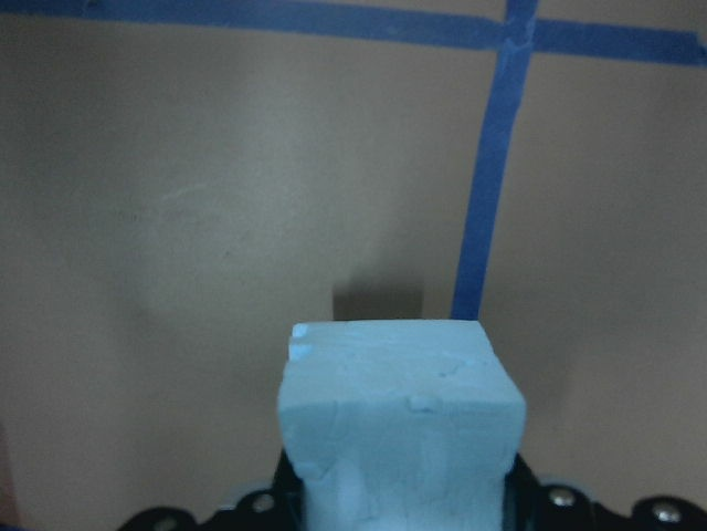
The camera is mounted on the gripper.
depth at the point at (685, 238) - 6.8 inches
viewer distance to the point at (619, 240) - 6.9 inches
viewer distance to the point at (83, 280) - 7.9 inches
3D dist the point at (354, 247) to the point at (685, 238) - 4.4 inches
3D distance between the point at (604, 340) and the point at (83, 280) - 7.8 inches
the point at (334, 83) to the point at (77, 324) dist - 5.4 inches
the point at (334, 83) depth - 6.7 inches
